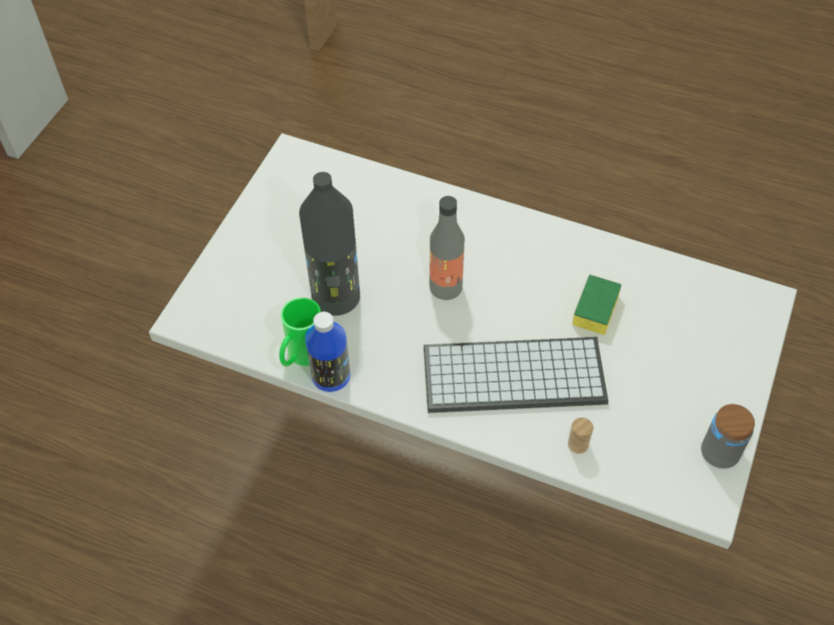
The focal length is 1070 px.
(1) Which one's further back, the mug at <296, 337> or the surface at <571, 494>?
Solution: I think the surface at <571, 494>.
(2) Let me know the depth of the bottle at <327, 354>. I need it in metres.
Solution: Depth: 1.70 m.
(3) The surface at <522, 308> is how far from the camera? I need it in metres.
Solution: Roughly 1.89 m from the viewpoint.
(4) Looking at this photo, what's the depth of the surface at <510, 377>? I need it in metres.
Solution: Roughly 1.79 m from the viewpoint.
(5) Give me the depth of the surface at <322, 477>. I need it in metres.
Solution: Estimated at 2.51 m.
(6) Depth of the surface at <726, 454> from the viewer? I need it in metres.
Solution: Close to 1.66 m.
